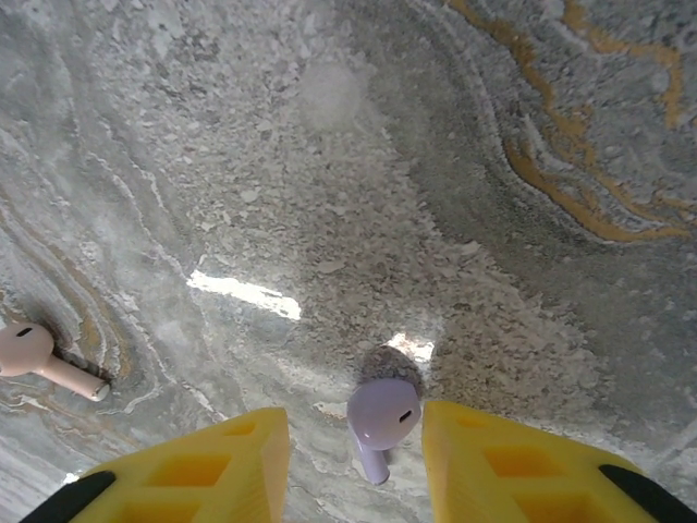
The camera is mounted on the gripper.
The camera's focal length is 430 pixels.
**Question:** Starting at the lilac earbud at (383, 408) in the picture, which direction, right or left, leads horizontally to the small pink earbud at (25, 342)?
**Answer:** left

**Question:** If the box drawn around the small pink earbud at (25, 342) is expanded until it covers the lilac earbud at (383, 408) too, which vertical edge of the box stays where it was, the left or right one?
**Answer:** left

